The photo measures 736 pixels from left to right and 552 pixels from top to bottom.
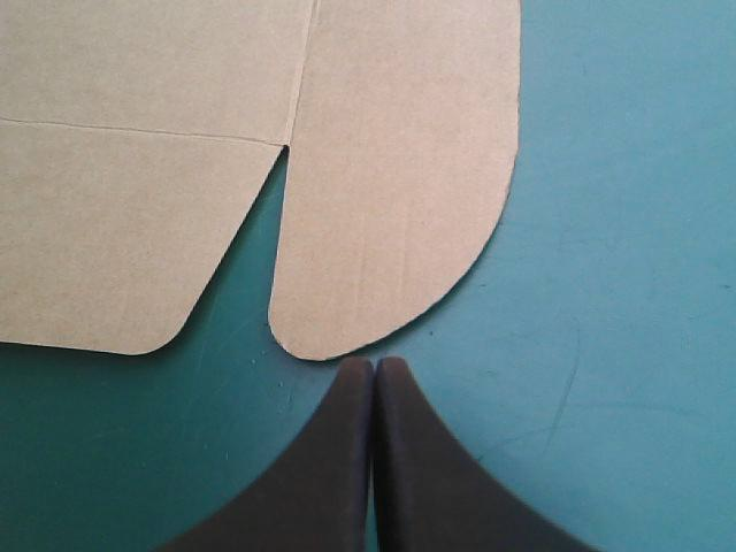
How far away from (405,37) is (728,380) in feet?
0.616

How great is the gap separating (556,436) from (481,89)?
0.476 ft

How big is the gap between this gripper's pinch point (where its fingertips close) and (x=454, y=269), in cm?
10.7

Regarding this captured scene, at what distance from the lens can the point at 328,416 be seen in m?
0.092

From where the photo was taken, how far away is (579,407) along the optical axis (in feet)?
0.652

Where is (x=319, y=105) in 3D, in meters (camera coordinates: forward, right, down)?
(0.250, -0.021, -0.063)

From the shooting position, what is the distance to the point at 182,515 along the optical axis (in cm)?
19.8

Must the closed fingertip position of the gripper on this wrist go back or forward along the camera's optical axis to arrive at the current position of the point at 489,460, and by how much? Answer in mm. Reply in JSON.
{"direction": "forward", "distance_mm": 75}

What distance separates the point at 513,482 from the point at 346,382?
119 mm

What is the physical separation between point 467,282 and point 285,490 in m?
0.158

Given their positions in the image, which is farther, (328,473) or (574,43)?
(574,43)

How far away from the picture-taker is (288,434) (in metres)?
0.201

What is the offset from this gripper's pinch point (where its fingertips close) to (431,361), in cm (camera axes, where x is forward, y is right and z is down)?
(9.1, 2.3, 1.0)

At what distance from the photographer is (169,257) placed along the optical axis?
0.763 ft

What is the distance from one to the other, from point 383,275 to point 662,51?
15.7 cm

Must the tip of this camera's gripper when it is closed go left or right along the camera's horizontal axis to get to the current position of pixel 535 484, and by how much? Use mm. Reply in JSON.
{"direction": "right", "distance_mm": 56}

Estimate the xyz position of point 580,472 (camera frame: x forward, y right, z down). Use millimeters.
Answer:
(196, 73, 76)

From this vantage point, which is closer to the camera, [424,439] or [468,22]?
[424,439]

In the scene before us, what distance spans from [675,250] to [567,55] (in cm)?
9.8

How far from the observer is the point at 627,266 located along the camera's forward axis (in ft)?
0.699

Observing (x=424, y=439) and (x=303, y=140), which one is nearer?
(x=424, y=439)

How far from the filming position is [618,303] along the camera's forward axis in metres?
0.209

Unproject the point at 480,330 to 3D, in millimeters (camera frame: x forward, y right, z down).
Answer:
(216, 43, 31)

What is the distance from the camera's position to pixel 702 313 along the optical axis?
20.5 cm

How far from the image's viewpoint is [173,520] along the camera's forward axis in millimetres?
198
